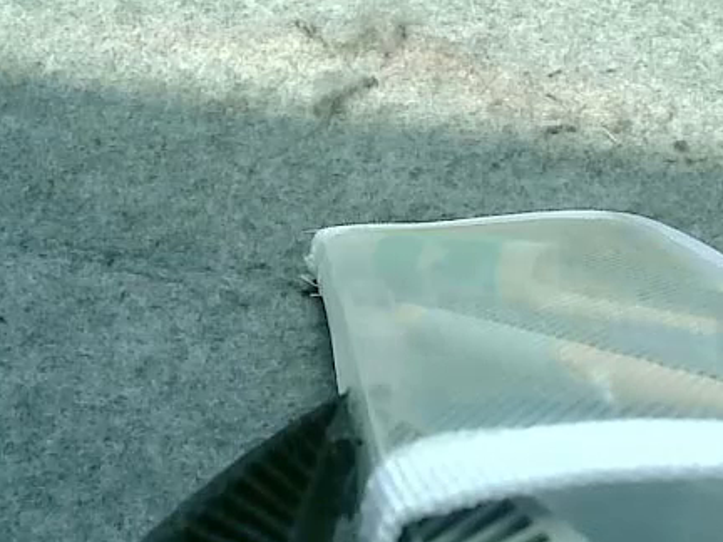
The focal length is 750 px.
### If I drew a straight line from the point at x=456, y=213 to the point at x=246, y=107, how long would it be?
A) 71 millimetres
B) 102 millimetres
B) 102 millimetres

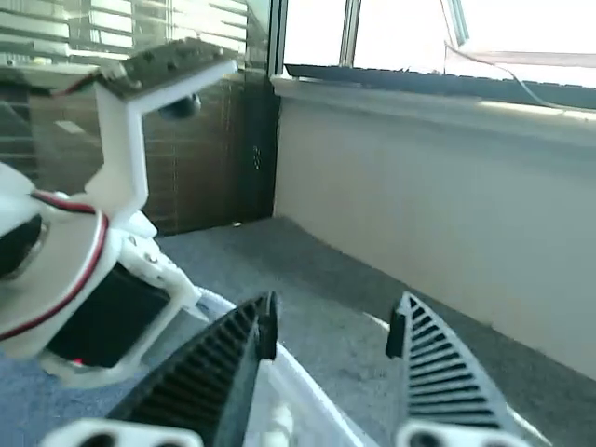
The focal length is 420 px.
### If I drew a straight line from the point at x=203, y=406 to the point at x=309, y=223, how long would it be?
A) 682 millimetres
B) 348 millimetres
A) 682 millimetres

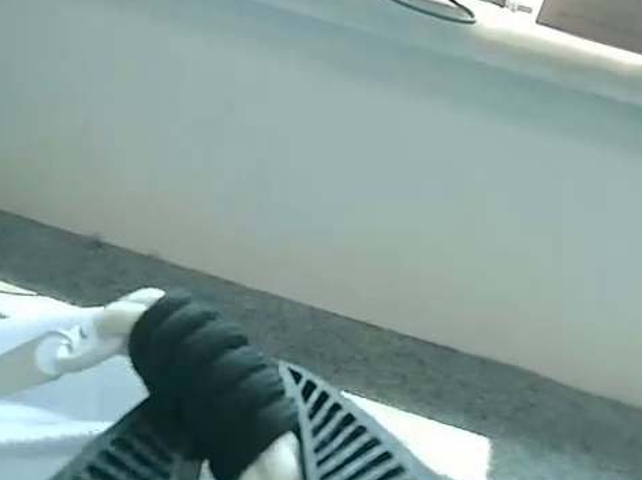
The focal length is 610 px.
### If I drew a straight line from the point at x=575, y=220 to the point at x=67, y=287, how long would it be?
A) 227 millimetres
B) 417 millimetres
B) 417 millimetres

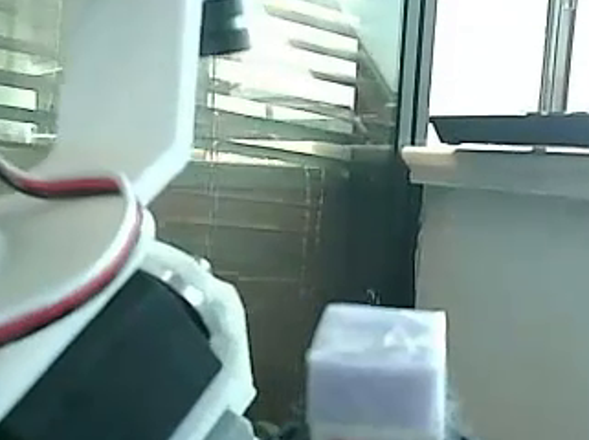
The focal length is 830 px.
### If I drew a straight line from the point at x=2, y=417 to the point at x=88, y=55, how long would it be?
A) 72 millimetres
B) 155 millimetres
A) 72 millimetres

